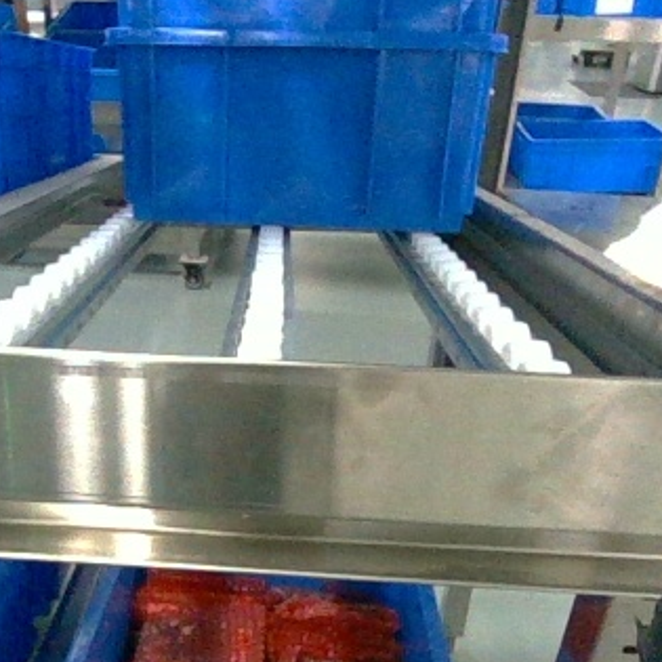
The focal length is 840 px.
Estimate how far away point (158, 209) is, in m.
0.814
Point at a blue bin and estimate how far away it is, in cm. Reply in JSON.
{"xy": [337, 131], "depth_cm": 76.3}
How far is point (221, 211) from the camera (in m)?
0.801
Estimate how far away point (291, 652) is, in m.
0.888
